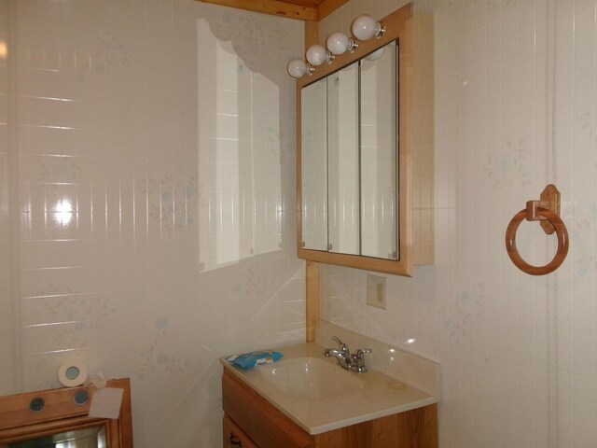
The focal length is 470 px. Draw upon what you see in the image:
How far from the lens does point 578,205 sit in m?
1.10

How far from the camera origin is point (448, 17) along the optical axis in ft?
4.76

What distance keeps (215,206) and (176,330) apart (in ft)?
1.74

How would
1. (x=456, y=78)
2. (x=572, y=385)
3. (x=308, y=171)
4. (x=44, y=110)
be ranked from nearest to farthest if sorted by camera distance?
(x=572, y=385) < (x=456, y=78) < (x=44, y=110) < (x=308, y=171)

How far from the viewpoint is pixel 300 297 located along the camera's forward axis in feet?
7.15

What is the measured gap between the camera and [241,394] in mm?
1756

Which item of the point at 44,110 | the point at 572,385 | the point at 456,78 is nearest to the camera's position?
the point at 572,385

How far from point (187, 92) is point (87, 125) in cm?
41

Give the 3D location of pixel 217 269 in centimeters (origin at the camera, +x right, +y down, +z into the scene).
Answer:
(-34, 19, 199)

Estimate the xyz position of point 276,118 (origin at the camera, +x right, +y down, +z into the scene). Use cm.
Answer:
(-10, -47, 211)

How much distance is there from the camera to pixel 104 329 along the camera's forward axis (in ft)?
5.89

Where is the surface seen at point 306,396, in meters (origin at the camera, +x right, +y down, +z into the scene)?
(0.03, 0.68, 1.86)

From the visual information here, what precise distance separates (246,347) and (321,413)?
73cm

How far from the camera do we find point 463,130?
1409 millimetres

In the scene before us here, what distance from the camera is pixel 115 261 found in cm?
181

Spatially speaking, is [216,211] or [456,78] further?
[216,211]

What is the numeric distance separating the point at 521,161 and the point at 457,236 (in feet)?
0.99

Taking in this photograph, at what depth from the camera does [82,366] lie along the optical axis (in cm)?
171

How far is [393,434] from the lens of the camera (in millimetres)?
1451

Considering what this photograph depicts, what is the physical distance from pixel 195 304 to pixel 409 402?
0.94m

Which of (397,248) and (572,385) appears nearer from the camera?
(572,385)

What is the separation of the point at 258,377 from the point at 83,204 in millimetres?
913

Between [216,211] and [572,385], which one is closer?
[572,385]
